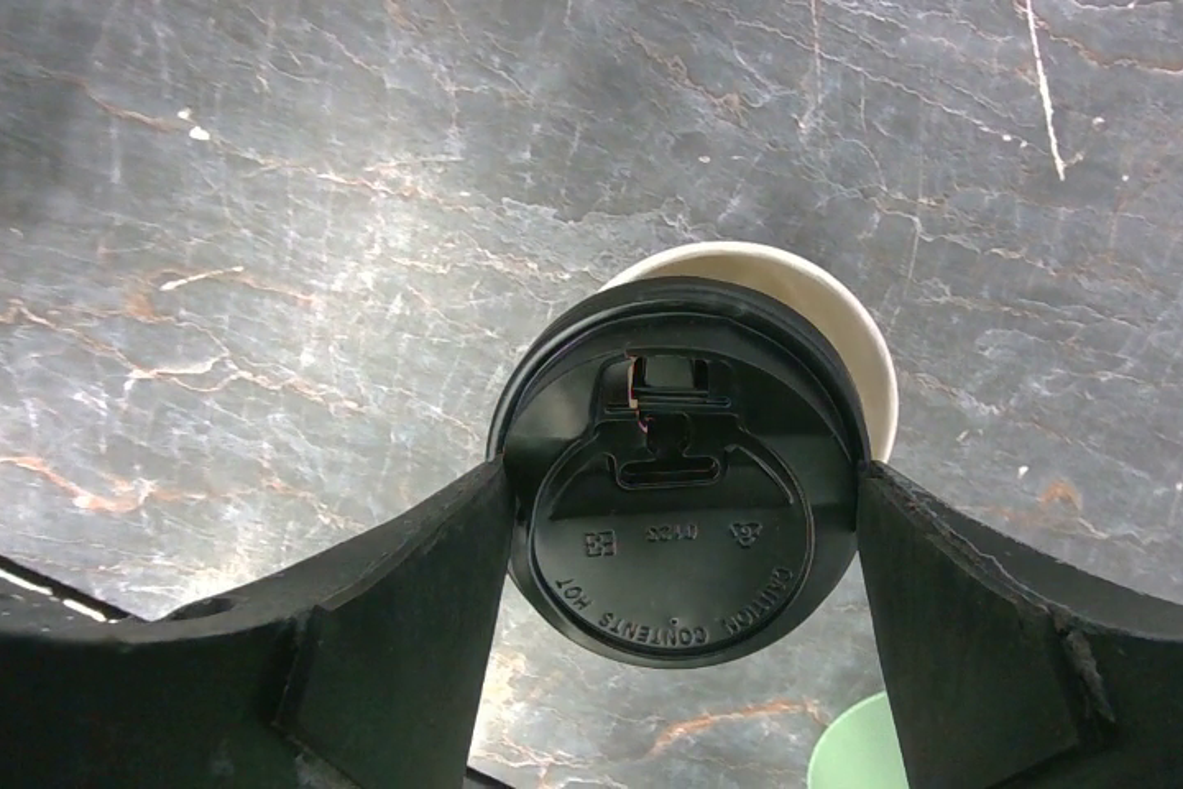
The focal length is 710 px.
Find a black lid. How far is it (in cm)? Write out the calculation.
Location: (681, 436)
Edges: (649, 281), (716, 661)
Size in pixels = sqrt((716 - 649)^2 + (661 - 281)^2) = 386 px
Real size ≈ 8.4 cm
Depth = focal length * real size / size in pixels = 710 * 8.4 / 386 = 15.5 cm
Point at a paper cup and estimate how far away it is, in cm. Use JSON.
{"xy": [758, 267], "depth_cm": 16.9}
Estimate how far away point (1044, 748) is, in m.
0.070
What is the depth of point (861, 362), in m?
0.178
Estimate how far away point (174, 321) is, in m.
0.278
